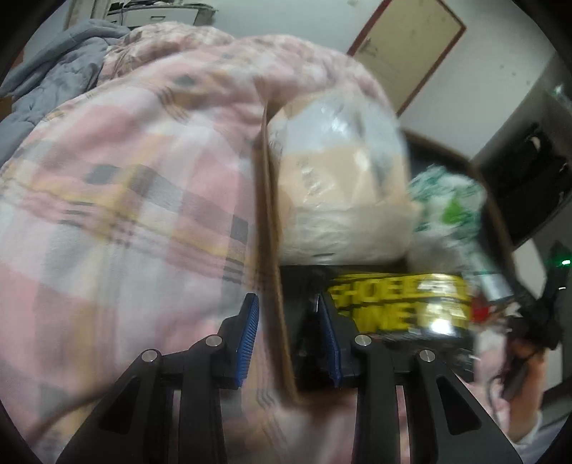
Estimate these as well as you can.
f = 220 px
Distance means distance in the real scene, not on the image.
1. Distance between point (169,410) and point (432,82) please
My estimate is 99.0 in.
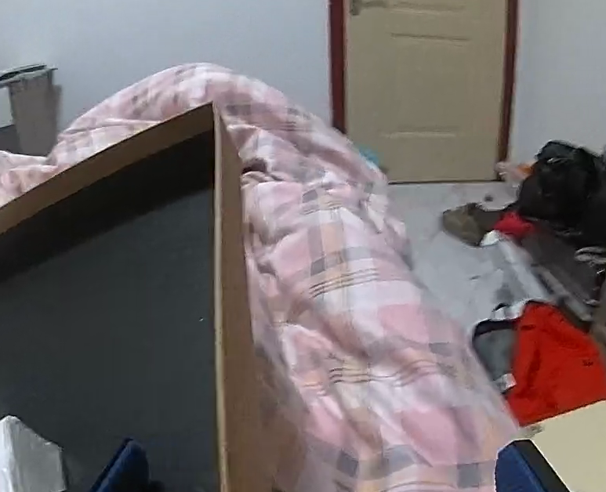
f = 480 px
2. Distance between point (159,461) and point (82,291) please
My estimate is 3.4 in.
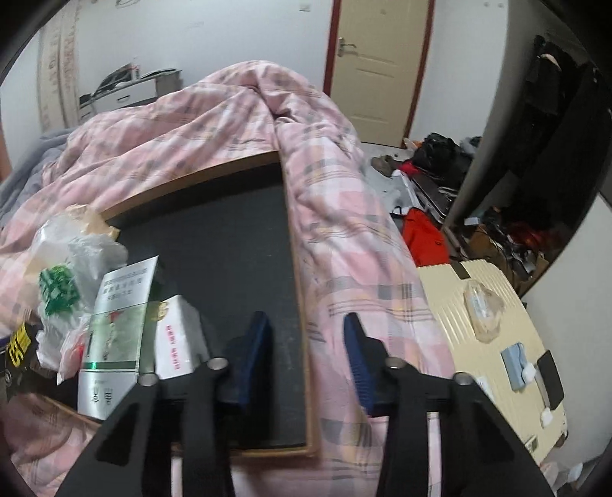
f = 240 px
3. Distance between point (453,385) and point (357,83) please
My estimate is 80.0 in.
